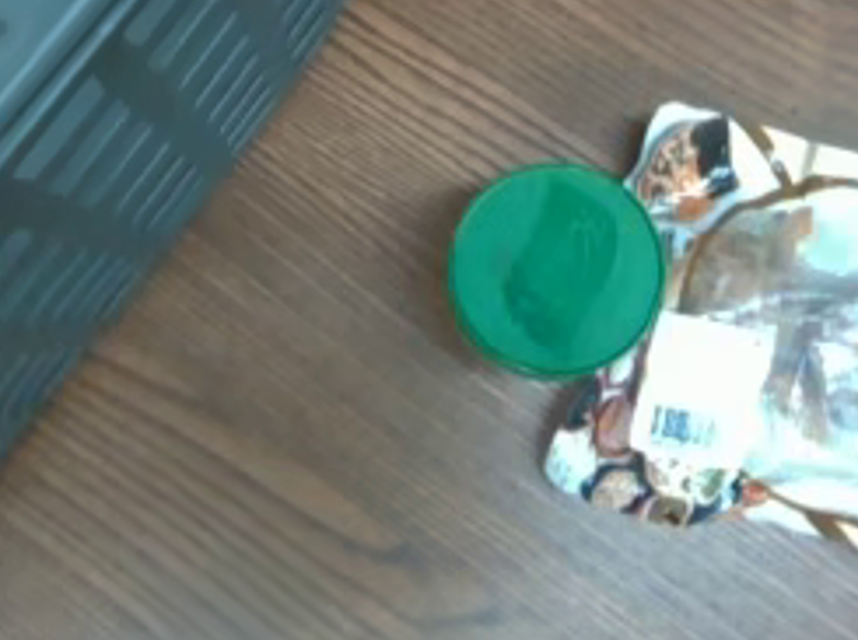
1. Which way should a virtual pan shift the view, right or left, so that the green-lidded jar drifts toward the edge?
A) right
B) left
B)
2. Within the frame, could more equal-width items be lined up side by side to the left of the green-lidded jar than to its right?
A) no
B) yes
B)
